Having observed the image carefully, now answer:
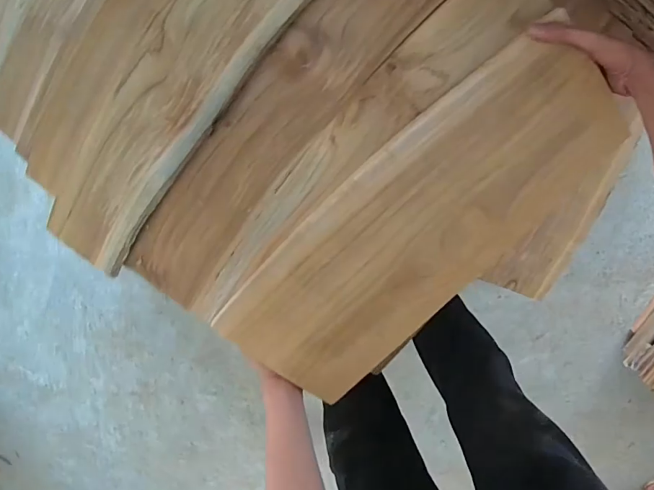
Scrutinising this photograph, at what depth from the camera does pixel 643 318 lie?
3.392ft

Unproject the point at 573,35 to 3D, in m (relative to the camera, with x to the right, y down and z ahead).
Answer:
(0.220, -0.210, 0.345)

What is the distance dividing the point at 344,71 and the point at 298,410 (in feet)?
1.221

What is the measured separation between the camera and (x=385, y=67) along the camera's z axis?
0.392 meters

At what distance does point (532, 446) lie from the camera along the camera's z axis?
43.2 cm

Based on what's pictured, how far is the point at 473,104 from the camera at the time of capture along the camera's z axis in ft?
1.289

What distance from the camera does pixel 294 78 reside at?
41.0cm

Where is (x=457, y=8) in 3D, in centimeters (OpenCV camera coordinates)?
(10.8, -22.9, 37.0)

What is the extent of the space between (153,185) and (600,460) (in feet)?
6.176

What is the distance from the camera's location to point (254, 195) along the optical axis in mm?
454

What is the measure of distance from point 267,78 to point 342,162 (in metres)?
0.113

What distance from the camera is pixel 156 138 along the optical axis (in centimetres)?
41.8

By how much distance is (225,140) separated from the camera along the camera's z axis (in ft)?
1.418

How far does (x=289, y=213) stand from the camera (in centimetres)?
44.8

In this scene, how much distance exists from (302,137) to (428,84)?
0.433 ft

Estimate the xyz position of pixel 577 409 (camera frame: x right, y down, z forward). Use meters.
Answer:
(0.793, 0.555, 1.217)
